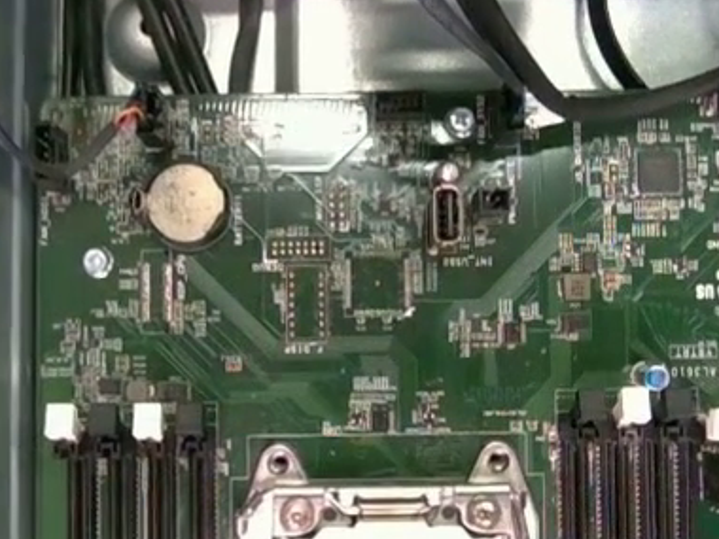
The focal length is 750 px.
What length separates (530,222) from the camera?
198 mm

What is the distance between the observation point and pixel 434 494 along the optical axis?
0.183m

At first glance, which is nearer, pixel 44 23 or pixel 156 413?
pixel 156 413

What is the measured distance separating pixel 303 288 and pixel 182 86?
0.067 meters

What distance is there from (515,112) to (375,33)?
0.054 metres

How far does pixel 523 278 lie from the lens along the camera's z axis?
196mm

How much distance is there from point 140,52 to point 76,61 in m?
0.018

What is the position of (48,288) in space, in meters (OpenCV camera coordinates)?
(-0.081, 0.005, 0.192)

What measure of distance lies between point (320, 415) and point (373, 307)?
3.1 centimetres

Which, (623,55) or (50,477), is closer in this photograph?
(50,477)

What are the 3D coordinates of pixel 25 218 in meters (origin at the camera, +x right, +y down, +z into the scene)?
(-0.085, -0.013, 0.191)

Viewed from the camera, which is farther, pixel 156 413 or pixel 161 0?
pixel 161 0

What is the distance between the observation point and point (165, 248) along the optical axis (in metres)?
0.194

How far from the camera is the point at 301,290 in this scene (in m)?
0.194

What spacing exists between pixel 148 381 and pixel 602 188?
12.8cm

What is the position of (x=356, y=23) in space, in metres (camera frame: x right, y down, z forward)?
(-0.001, -0.069, 0.219)

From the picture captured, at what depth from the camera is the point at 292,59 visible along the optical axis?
218mm

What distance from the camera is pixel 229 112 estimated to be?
200mm

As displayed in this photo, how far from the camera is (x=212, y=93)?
20.1cm

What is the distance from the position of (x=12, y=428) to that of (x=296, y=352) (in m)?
0.073

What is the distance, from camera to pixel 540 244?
0.198 m
